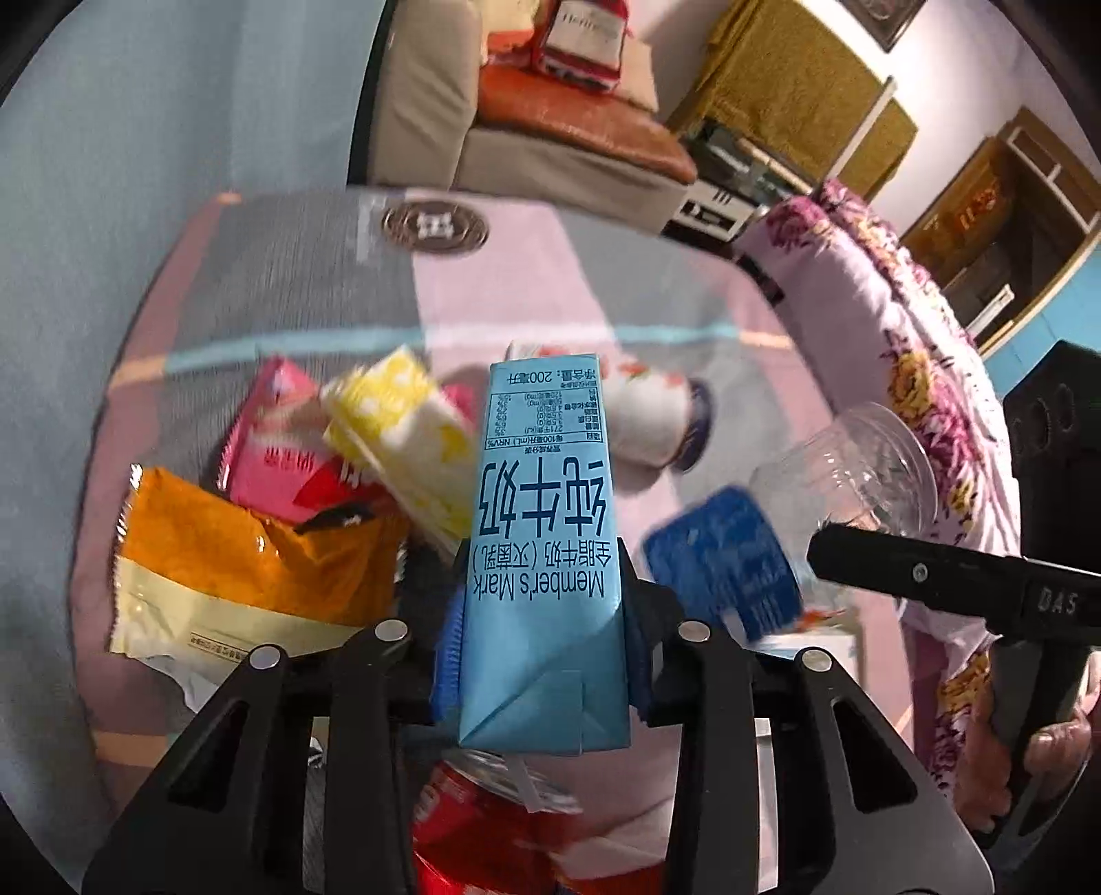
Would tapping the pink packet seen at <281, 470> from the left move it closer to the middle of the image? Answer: yes
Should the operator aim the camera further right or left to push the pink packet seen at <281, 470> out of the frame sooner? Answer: right
